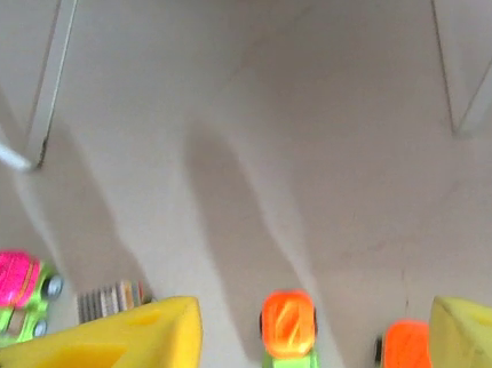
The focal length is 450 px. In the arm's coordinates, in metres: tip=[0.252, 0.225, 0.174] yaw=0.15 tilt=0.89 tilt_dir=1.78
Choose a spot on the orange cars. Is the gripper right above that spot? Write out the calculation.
Orange cars: pixel (290, 326)
Going straight down, the gripper lands at: (334, 344)
Gap right in the picture ≈ -0.020 m
Gap up in the picture ≈ 0.007 m
Picture right, in the arm's axes = (cos(yaw), sin(yaw)) = (cos(0.15), sin(0.15)) = (0.989, 0.149)
Picture up, in the arm's axes = (-sin(yaw), cos(yaw)) = (-0.149, 0.989)
Move = gap right × picture right + gap up × picture up = -0.020 × (0.989, 0.149) + 0.007 × (-0.149, 0.989) = (-0.021, 0.004) m
New position = tip + move = (0.252, 0.225) + (-0.021, 0.004) = (0.231, 0.229) m
Length of the move = √((-0.021)² + 0.004²) = 0.021 m
Lined up (within 0.02 m)? 0.021 ≥ 0.02, so no
